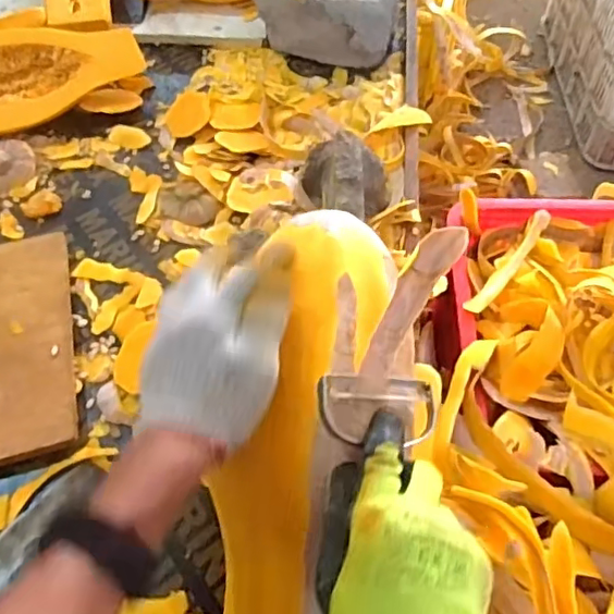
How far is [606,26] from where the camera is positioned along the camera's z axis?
1175 mm

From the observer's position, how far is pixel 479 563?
1.250 ft

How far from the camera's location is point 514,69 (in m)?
1.446

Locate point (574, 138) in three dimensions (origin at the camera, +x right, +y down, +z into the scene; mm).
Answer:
(580, -367, 1316)

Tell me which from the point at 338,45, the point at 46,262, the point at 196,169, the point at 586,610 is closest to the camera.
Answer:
the point at 586,610

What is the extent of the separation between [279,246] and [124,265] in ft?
1.247

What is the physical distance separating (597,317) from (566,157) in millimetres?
644

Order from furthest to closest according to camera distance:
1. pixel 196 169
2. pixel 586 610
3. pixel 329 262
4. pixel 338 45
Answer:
pixel 338 45 > pixel 196 169 > pixel 586 610 > pixel 329 262

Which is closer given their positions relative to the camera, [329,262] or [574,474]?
[329,262]

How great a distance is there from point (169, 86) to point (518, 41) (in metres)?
0.981

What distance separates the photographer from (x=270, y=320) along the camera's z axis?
428 millimetres

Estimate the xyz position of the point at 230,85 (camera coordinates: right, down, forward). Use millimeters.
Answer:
(-122, -351, 954)

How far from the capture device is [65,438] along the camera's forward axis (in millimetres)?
648

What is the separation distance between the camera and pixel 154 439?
38.8 centimetres

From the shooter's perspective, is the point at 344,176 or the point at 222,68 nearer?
the point at 344,176

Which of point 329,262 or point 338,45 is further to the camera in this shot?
point 338,45

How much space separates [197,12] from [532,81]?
82.4 cm

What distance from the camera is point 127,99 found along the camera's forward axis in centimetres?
93.7

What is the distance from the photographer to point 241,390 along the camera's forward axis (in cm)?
40.3

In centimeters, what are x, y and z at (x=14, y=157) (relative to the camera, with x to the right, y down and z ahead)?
(-40.1, -20.7, 84.3)

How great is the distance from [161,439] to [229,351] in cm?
6.6

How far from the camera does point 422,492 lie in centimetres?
40.5

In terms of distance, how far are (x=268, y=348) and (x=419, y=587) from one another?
160 mm
